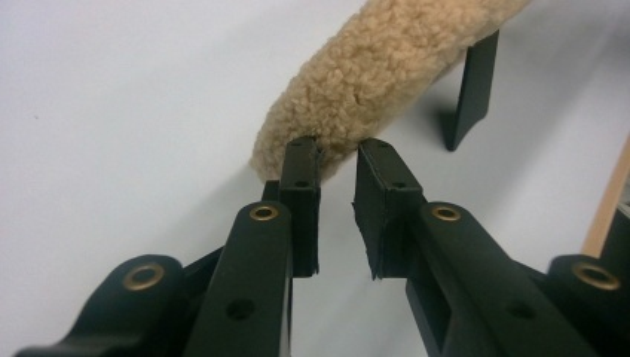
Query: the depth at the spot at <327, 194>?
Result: 19.2 centimetres
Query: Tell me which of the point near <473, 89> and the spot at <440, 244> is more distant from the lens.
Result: The point near <473, 89>
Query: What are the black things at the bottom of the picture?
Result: The robot gripper's fingers
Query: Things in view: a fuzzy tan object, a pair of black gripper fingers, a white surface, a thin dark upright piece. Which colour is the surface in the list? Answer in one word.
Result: White
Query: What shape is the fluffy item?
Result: It is a long, thick, rounded tube shape with a blunt end.
